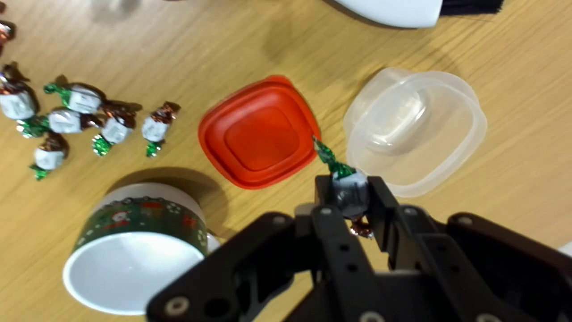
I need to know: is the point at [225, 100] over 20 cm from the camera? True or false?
True
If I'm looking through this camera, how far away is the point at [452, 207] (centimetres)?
49.2 cm
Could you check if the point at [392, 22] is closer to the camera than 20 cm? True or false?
False
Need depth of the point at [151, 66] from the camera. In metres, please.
0.281 m
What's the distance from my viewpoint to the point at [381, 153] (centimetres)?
38.5 cm
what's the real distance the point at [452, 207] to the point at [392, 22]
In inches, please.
12.6 in
